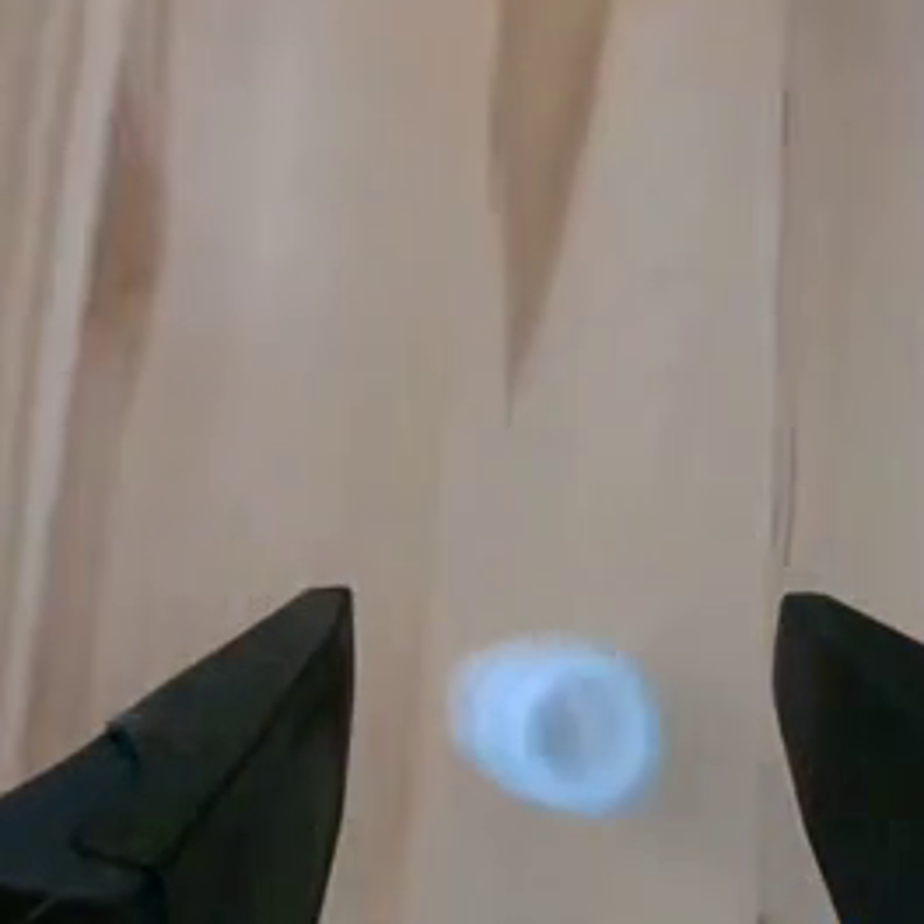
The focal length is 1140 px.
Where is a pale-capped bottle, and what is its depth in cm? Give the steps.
Location: (558, 726)
Endpoints: (456, 729), (659, 729)
Size in pixels = 659 − 456 = 203 px
True size ≈ 5.3 cm
Depth = focal length × true size ÷ size in pixels = 1140 × 5.3 ÷ 203 = 29.8 cm
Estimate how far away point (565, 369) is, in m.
0.30
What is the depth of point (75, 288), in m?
0.28
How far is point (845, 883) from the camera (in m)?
0.09
